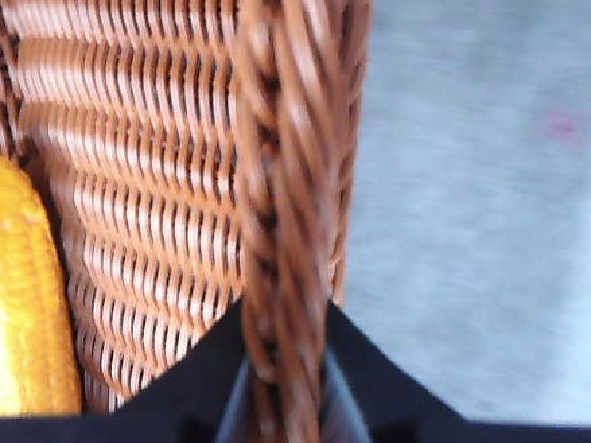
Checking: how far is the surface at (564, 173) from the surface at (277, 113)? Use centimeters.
around 13.0 cm
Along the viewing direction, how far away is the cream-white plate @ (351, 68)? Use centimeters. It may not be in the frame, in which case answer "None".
None
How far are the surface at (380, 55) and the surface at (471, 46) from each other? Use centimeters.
around 3.0 cm
